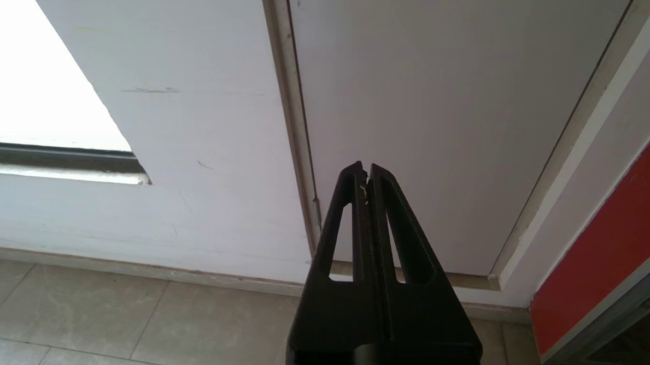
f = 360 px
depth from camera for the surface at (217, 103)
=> 71.7 centimetres
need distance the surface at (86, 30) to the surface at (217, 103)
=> 25.1 centimetres
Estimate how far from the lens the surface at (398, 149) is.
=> 76.2 centimetres
